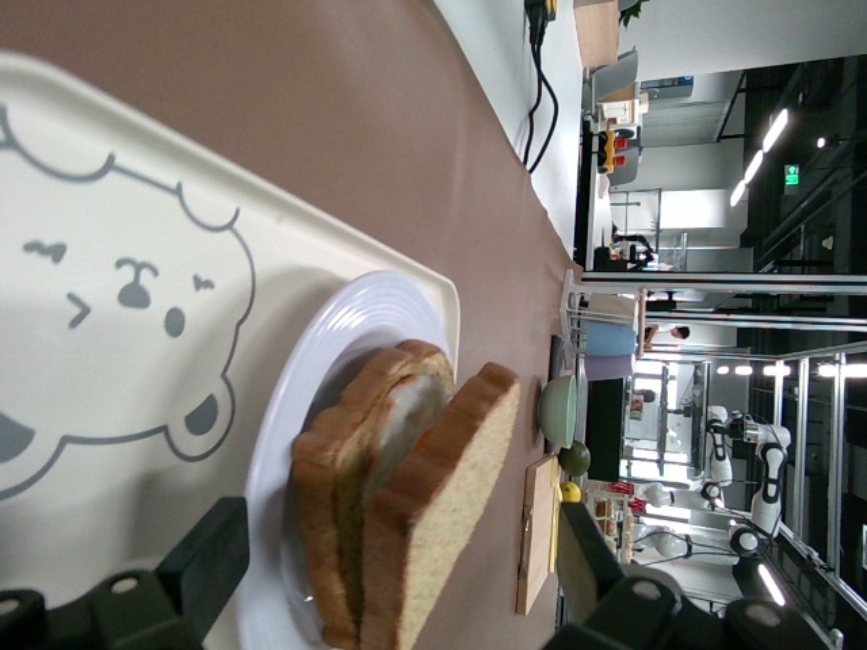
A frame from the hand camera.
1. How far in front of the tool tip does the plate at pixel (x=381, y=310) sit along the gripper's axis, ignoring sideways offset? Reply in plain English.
4.6 inches ahead.
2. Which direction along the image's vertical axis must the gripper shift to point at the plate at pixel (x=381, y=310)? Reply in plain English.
Up, in the camera frame.
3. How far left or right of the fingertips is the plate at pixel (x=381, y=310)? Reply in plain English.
That's 0.8 inches left.
